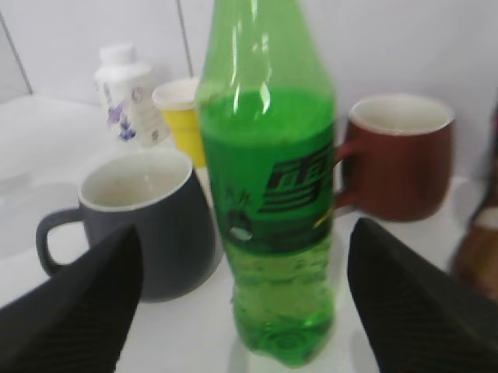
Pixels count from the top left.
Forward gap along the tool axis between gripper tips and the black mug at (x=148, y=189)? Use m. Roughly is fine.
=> about 0.16m
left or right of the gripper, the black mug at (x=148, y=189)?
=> left
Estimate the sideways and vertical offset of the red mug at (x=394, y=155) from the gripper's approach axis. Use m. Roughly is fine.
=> 0.12m to the right, 0.04m down
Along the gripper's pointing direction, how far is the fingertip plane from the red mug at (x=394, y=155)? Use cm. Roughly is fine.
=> about 18cm
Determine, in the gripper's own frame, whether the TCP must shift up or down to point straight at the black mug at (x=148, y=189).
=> down
